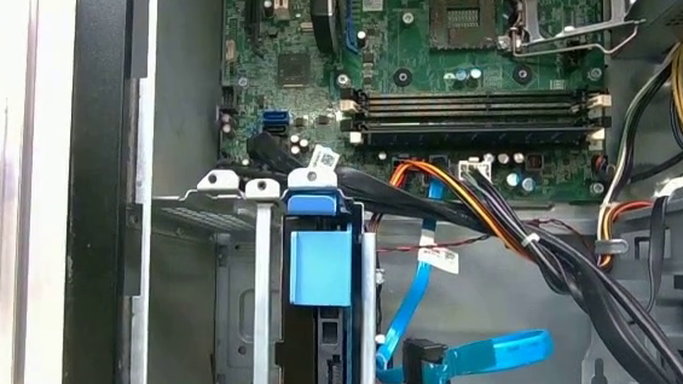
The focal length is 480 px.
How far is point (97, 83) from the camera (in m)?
0.161
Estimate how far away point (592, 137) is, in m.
0.274
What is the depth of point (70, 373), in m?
0.157
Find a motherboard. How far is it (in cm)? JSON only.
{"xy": [374, 57], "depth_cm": 31.0}
